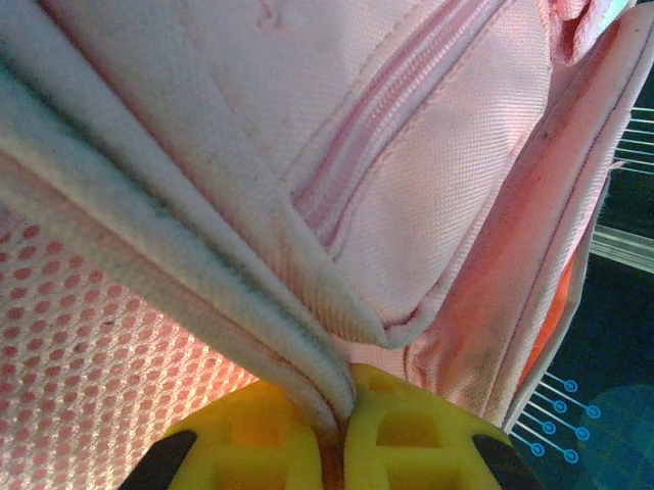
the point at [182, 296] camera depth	6.6 cm.
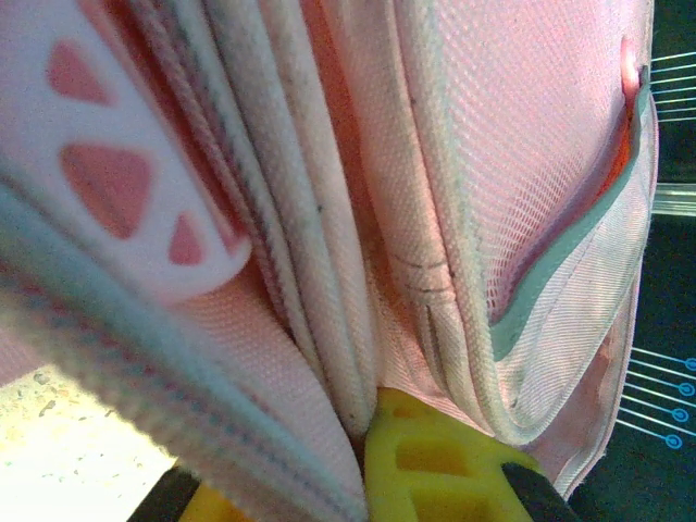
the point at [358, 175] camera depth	6.9 cm.
